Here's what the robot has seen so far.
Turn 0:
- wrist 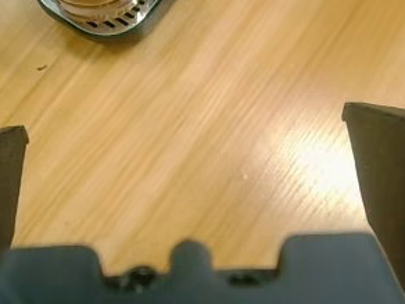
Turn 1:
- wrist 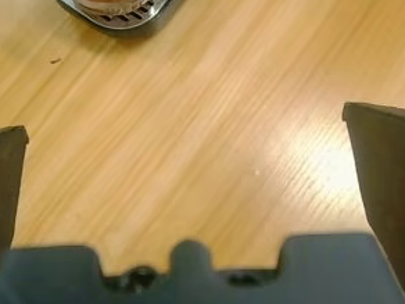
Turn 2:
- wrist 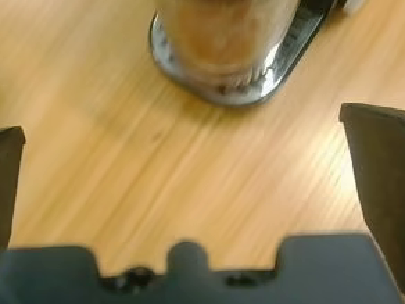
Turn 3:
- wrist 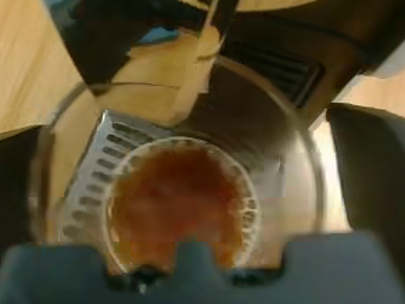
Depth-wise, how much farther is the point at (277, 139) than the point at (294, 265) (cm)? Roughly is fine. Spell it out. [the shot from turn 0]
Twenty-two centimetres.
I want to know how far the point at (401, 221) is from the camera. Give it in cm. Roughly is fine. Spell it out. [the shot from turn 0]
Nine centimetres.
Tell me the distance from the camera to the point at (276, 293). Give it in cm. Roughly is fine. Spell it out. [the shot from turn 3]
Five centimetres.
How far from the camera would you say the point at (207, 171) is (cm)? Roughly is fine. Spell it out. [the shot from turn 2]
Twenty-four centimetres.
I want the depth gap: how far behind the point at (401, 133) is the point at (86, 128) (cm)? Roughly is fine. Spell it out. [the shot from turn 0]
Seventeen centimetres.
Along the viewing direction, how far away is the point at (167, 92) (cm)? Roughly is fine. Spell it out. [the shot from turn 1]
Twenty-eight centimetres.
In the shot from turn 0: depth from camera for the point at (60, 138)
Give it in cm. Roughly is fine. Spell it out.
Twenty-seven centimetres.
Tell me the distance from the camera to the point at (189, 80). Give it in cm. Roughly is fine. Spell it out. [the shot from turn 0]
Twenty-eight centimetres.
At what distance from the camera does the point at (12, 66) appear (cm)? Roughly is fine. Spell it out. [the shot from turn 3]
Twenty-two centimetres.
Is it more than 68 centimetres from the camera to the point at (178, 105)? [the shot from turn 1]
No.
